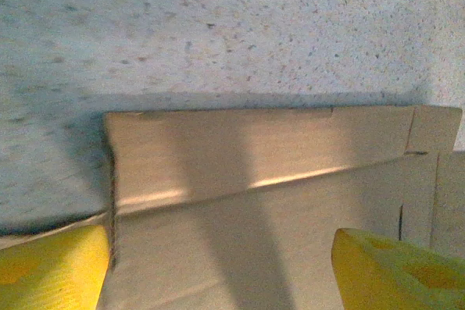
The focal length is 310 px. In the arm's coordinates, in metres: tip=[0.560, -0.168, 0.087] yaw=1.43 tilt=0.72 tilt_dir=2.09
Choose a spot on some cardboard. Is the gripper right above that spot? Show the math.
Cardboard: pixel (276, 147)
Going straight down, the gripper lands at: (140, 193)
Gap right in the image: about 0.091 m
Gap up in the image: about 0.018 m
Image right, in the arm's axes = (cos(yaw), sin(yaw)) = (cos(1.43), sin(1.43)) = (0.140, 0.990)
Image up, in the arm's axes = (-sin(yaw), cos(yaw)) = (-0.990, 0.140)
Move = gap right * image right + gap up * image up = 0.091 * (0.140, 0.990) + 0.018 * (-0.990, 0.140) = (-0.005, 0.093) m
Goal = tip + move = (0.560, -0.168) + (-0.005, 0.093) = (0.555, -0.075) m
Length of the move = sqrt((-0.005)^2 + 0.093^2) = 0.093 m
Lined up (within 0.02 m)? 0.093 >= 0.02, so no
